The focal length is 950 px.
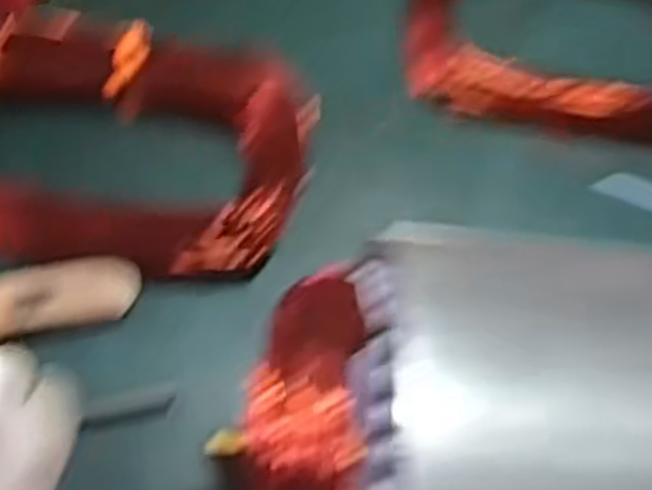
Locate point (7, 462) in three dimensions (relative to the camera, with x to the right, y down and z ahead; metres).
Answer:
(-0.120, 0.082, 0.340)

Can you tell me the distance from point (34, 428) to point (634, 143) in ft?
1.107

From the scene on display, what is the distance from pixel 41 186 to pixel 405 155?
18.9 centimetres

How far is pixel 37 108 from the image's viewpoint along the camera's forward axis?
0.472m

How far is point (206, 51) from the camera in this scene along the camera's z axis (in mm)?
503

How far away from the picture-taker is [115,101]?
48.4 cm

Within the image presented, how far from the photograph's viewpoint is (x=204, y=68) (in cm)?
50.2

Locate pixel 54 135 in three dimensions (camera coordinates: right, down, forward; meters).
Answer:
(-0.138, -0.056, 0.475)

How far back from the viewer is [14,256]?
1.502 ft

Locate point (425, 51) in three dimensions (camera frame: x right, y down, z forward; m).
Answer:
(0.050, -0.100, 0.514)

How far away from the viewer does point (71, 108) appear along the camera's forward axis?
1.571 ft

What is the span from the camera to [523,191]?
0.469 metres

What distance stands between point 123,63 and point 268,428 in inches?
10.87

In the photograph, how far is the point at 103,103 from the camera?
19.07 inches

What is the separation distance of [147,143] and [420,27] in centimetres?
15.4

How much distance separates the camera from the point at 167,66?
49.7 cm
